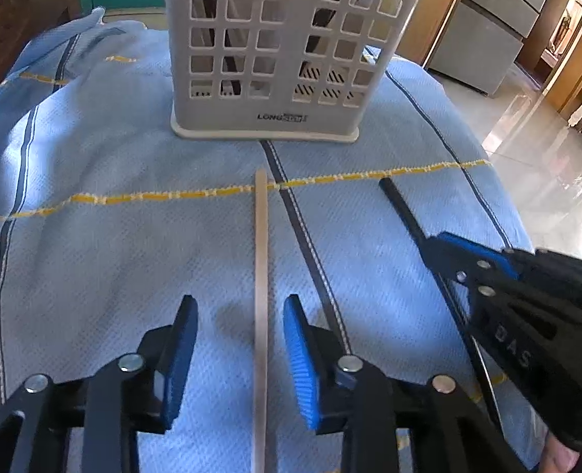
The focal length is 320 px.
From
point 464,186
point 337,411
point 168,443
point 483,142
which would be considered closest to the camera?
point 337,411

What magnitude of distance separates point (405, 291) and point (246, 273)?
90mm

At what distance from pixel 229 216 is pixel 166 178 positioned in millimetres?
44

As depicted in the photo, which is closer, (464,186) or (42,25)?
(42,25)

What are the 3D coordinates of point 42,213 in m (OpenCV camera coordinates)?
(-0.134, -0.012, 0.134)

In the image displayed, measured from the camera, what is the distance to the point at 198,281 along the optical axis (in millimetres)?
147

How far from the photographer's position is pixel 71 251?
0.131m

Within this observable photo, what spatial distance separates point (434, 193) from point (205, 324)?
185mm

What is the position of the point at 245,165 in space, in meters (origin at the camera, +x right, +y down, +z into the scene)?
(-0.027, -0.044, 0.193)

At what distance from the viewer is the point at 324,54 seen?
0.162 metres

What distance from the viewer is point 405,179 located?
22.2 cm

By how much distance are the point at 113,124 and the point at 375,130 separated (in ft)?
0.652

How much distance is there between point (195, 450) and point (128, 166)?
0.515 feet

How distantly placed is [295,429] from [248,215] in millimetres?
113

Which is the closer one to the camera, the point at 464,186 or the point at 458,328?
the point at 458,328

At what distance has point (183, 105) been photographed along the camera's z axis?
0.176m

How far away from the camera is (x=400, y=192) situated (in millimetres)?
213

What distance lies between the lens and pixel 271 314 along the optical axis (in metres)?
0.149

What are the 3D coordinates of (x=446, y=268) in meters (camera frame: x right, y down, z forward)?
(0.085, 0.017, 0.158)

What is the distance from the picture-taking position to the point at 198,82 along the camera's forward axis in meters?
0.165

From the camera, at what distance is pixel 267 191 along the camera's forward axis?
0.608ft

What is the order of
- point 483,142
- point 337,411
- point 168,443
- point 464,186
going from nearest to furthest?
1. point 337,411
2. point 168,443
3. point 464,186
4. point 483,142

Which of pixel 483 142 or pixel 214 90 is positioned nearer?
pixel 214 90
